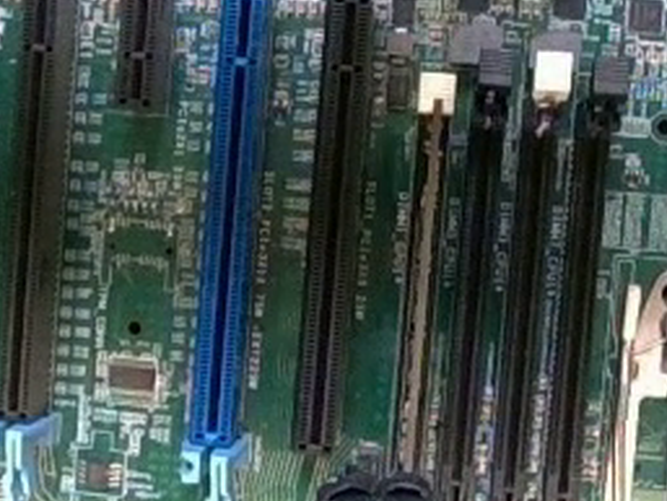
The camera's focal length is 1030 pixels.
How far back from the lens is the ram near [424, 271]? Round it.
8 in
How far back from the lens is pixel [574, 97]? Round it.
8 in
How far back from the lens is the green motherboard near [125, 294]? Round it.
8 in
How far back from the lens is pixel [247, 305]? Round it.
8 in
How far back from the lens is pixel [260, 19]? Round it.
8 in
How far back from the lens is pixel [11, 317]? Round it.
8 in
